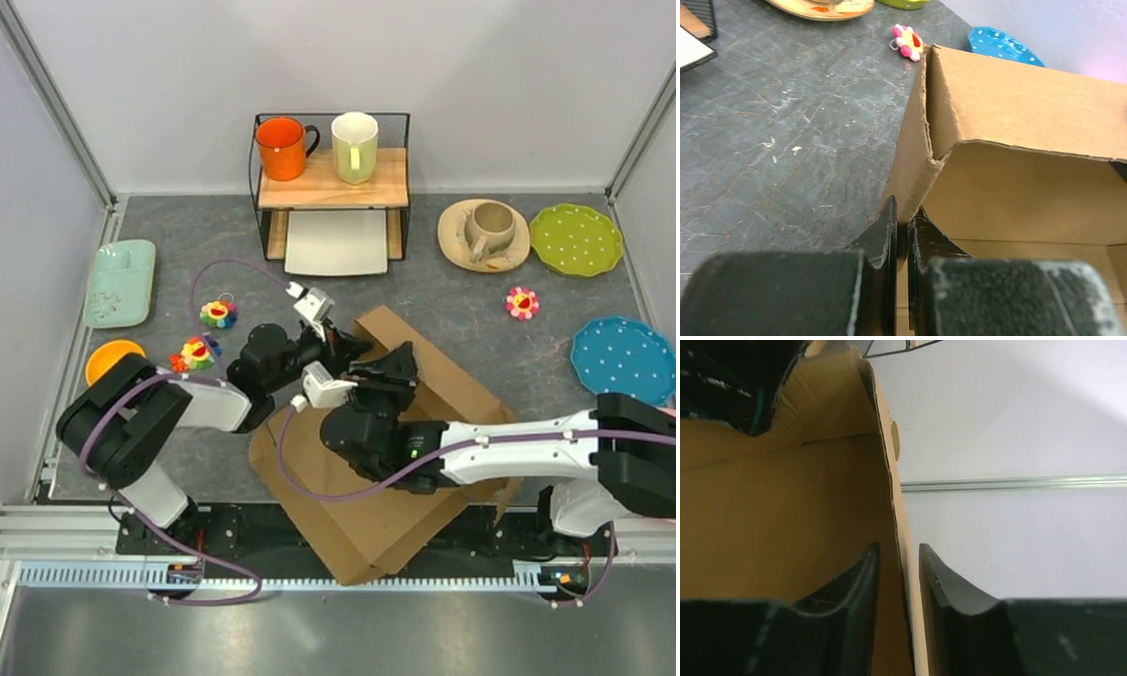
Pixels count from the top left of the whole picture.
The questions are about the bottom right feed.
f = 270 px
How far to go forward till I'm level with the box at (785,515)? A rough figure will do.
4 centimeters
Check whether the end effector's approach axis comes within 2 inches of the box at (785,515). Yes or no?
no
